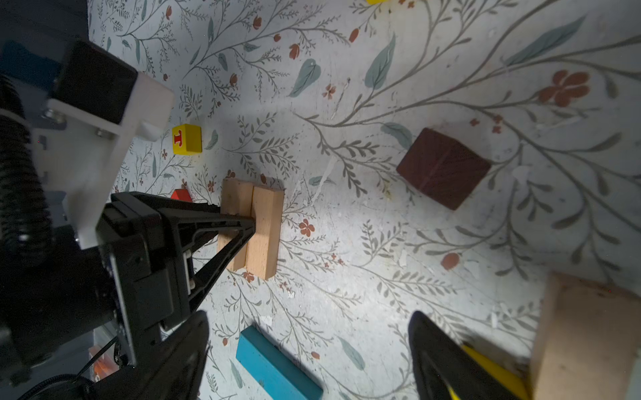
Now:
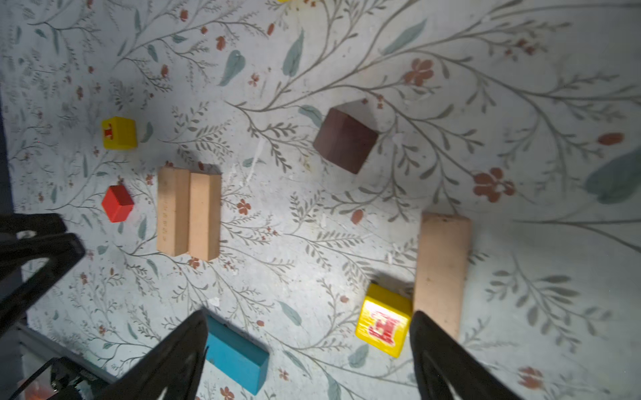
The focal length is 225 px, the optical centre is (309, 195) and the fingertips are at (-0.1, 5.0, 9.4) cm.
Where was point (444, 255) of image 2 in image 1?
[595, 341]
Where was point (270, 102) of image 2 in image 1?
[347, 117]
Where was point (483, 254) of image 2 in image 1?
out of view
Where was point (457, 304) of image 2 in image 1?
out of view
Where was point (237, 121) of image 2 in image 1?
[306, 135]
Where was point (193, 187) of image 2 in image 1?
[256, 202]
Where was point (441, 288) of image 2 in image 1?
[584, 384]
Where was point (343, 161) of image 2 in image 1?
[438, 193]
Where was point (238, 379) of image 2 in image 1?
out of view
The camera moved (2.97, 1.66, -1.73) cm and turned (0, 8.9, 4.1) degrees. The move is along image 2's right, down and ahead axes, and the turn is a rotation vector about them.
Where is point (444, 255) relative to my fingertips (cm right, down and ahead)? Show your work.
In image 1: (595, 341)
Lens distortion: small
With the camera's turn undone = (595, 341) rotated by (0, -8.9, -4.1) degrees = (526, 301)
Shift in x = 526 - 444 = 82 px
Pixels from centre = 526 - 309 = 217 px
Depth = (focal length · move right - pixels from centre · move ahead) / shift = (225 · 2.97 - 217 · (-1.73)) / 82 = (668.25 - (-375.41)) / 82 = 1043.66 / 82 = 12.7 cm
Right of the camera ≈ 7.7 cm
Down from the camera ≈ 3.2 cm
Offset = (right, down, depth) - fingertips = (7.7, 3.2, 12.7) - (-0.1, 5.0, 9.4) = (7.8, -1.8, 3.3) cm
Between the fingers? no
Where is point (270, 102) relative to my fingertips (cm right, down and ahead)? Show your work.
In image 1: (347, 117)
Lens distortion: small
With the camera's turn undone = (347, 117) rotated by (0, -8.9, -4.1) degrees = (306, 117)
Shift in x = 306 - 270 = 36 px
Pixels from centre = 306 - 309 = -3 px
Depth = (focal length · move right - pixels from centre · move ahead) / shift = (225 · 2.97 - (-3) · (-1.73)) / 36 = (668.25 - 5.19) / 36 = 663.06 / 36 = 18.4 cm
Right of the camera ≈ -3.1 cm
Down from the camera ≈ -7.1 cm
Offset = (right, down, depth) - fingertips = (-3.1, -7.1, 18.4) - (-0.1, 5.0, 9.4) = (-3.0, -12.1, 9.0) cm
Between the fingers? no
